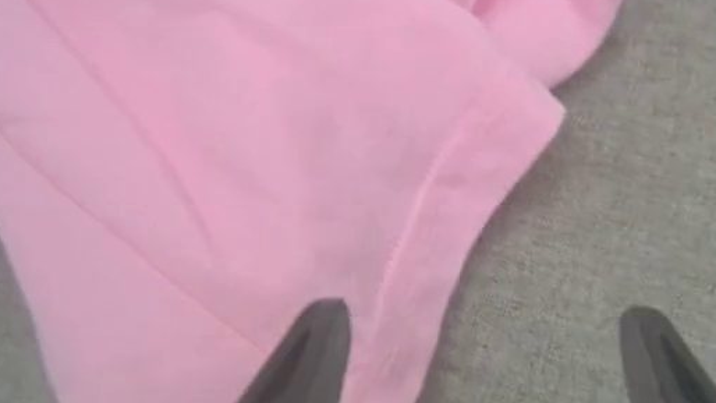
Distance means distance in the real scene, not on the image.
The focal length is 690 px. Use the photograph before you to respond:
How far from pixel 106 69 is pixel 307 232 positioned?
0.194 ft

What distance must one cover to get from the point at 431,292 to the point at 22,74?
0.334 ft

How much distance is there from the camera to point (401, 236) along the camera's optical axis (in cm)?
15.1

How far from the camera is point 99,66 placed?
16.4 centimetres

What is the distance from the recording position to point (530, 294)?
0.512 feet

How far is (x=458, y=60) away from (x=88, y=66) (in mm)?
82

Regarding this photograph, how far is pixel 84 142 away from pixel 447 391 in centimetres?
9.6

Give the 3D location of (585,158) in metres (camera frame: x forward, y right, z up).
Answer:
(0.165, 0.056, 0.011)

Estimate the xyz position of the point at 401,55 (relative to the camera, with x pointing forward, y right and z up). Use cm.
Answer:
(15.4, 1.0, 3.2)

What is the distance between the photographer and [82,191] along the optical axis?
0.155m

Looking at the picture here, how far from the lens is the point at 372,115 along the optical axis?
153 millimetres

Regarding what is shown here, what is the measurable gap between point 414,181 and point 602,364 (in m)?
0.058

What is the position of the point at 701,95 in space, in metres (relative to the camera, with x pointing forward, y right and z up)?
(0.160, 0.084, 0.026)

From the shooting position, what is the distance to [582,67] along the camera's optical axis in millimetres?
176

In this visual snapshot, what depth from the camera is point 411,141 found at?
0.500 ft

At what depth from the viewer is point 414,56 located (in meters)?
0.154

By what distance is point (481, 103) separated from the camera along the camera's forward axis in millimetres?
153
